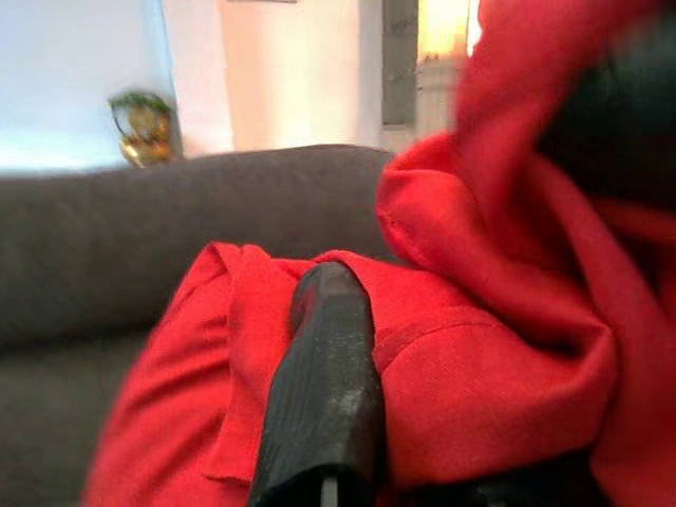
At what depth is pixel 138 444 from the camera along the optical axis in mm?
107

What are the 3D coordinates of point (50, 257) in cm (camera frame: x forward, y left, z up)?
(47.7, 32.8, -0.8)

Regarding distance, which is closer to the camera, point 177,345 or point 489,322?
point 489,322

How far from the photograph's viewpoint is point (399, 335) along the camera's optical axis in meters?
0.062

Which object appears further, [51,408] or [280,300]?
[51,408]

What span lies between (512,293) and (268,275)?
0.218ft

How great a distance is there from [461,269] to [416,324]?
1.4 cm

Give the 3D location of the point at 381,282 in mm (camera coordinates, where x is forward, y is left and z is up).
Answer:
(79, -7, -6)

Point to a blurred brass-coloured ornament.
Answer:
(143, 120)

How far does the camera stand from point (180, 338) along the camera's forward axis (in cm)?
12.3

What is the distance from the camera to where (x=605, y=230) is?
0.060m

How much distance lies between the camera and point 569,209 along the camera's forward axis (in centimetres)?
6.2

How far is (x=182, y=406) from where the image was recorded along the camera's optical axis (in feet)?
0.353

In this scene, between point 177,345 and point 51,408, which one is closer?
point 177,345

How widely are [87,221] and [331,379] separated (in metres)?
0.530

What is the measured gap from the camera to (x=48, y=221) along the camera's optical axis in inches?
18.99

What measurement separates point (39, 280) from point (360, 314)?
532mm

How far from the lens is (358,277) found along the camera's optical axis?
84 mm
